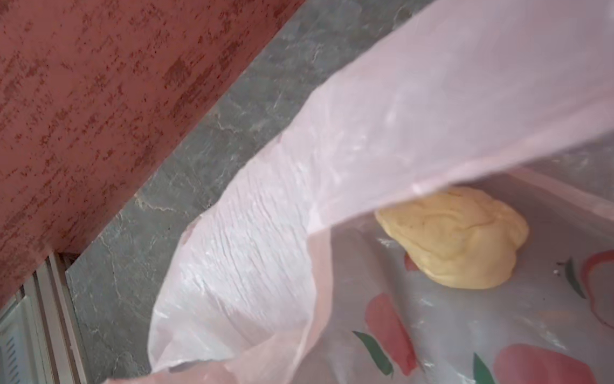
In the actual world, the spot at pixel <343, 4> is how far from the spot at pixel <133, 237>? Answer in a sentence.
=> A string stretched from the spot at pixel <343, 4> to the spot at pixel <133, 237> would measure 36.8 centimeters.
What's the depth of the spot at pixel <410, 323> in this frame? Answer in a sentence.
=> The spot at pixel <410, 323> has a depth from the camera of 27.2 centimeters.
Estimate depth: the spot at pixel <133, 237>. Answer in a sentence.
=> In this image, the depth of the spot at pixel <133, 237> is roughly 43.0 centimeters.
